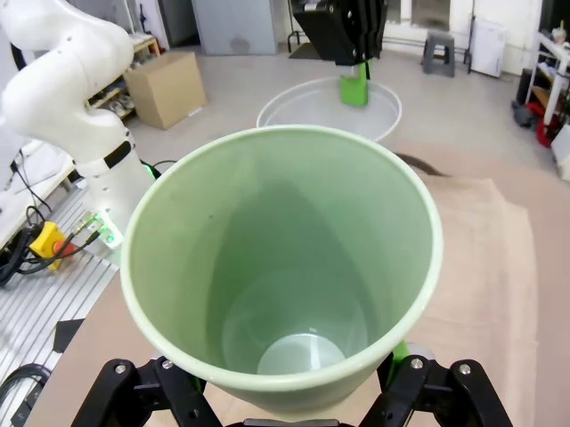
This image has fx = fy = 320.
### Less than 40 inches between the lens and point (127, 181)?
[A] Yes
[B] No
A

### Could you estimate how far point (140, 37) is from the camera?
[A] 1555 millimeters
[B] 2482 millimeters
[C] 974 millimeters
B

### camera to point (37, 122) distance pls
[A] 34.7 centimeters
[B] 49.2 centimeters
A

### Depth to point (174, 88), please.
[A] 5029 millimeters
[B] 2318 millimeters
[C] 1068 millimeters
B

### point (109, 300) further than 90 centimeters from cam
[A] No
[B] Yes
A

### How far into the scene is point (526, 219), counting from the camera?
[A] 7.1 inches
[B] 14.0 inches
B

